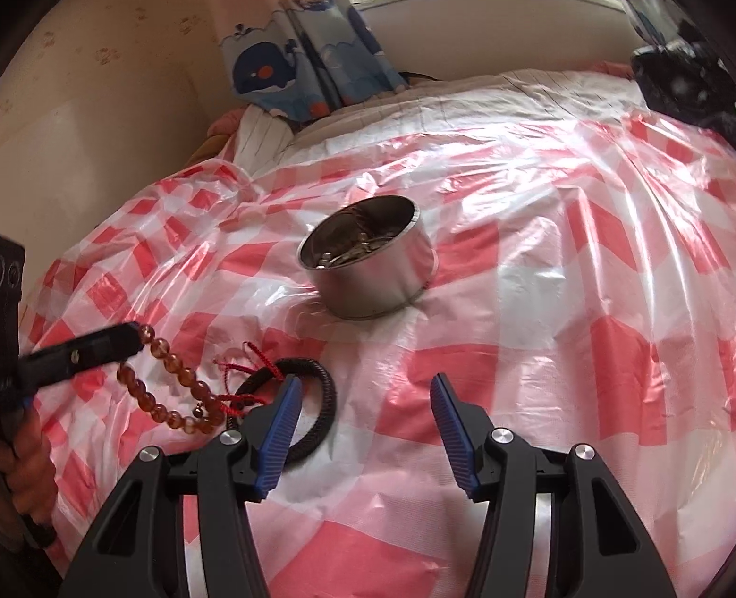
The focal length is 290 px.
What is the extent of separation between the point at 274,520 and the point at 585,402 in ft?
0.505

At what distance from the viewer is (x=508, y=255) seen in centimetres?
17.3

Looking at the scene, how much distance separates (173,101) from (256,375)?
1.306 metres

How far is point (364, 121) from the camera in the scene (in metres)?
0.671

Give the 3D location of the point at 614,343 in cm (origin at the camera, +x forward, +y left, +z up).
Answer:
(9.3, -11.0, -1.8)

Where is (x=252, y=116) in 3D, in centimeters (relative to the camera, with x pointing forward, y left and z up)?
(68.7, 33.9, 54.2)

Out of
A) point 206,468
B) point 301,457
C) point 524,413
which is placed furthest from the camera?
point 301,457

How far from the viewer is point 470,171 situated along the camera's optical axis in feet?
0.941

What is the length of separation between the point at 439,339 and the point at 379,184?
250 millimetres

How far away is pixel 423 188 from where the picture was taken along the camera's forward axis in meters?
0.302

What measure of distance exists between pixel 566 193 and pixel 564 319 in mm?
120

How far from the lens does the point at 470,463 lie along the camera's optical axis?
0.223 ft

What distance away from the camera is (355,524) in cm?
9.8

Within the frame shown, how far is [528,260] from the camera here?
16.3 cm

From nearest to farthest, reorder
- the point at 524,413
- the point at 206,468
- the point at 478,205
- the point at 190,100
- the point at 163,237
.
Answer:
1. the point at 206,468
2. the point at 524,413
3. the point at 478,205
4. the point at 163,237
5. the point at 190,100

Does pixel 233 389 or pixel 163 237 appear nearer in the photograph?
pixel 233 389

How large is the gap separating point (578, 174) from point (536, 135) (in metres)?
0.187

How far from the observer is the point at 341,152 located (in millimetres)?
457

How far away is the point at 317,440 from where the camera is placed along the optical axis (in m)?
0.138

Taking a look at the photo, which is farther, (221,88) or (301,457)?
(221,88)

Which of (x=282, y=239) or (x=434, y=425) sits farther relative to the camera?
(x=282, y=239)

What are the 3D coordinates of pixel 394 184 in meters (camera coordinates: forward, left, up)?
(0.333, -0.033, 0.139)

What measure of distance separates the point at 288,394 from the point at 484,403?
0.288ft
